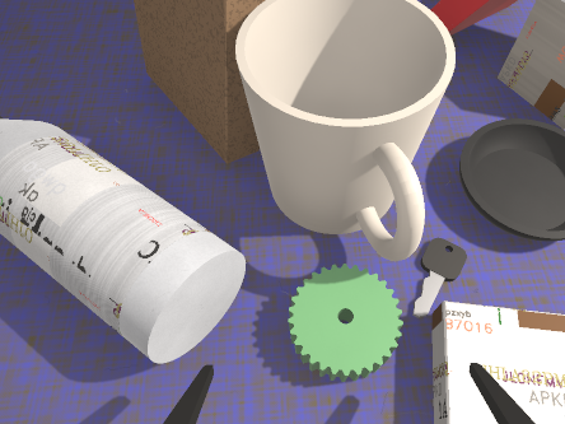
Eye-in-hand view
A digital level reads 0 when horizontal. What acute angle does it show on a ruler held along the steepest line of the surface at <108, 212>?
9°
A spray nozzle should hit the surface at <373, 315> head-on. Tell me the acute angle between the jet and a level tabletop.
90°
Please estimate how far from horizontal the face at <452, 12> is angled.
90°
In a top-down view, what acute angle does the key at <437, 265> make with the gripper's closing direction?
59°
